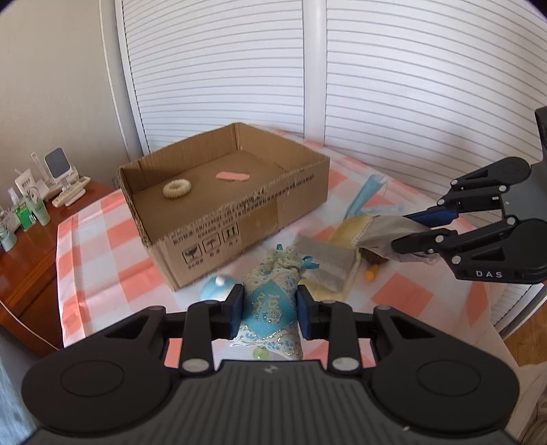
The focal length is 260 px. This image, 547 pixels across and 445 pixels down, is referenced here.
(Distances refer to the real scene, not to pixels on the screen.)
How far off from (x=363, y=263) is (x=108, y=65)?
1.06m

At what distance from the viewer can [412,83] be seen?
0.38 metres

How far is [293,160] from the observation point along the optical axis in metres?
0.39

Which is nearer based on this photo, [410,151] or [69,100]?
[410,151]

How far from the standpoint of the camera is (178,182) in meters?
0.40

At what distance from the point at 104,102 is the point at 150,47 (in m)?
0.29

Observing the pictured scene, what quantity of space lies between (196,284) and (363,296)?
0.19 metres

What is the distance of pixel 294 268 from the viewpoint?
15.4cm

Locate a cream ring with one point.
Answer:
(177, 189)

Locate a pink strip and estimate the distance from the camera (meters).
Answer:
[231, 176], 0.421 meters

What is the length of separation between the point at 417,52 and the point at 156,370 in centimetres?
56.1

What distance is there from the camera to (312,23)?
0.39m

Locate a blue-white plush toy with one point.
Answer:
(215,288)

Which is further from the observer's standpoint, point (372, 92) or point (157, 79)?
point (157, 79)

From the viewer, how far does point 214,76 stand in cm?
62.1

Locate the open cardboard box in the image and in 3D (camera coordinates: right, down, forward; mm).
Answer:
(239, 223), at (-33, -8, 280)

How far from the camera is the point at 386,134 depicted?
0.48 m

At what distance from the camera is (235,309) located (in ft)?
0.37

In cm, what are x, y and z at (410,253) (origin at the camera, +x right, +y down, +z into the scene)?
(12.2, 2.1, 19.6)

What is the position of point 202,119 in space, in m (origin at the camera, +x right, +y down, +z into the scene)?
(-0.215, -0.351, 0.742)

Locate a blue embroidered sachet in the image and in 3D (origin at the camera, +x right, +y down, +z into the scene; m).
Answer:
[272, 301], at (0.001, 0.039, 0.134)

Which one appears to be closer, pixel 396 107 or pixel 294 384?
pixel 294 384
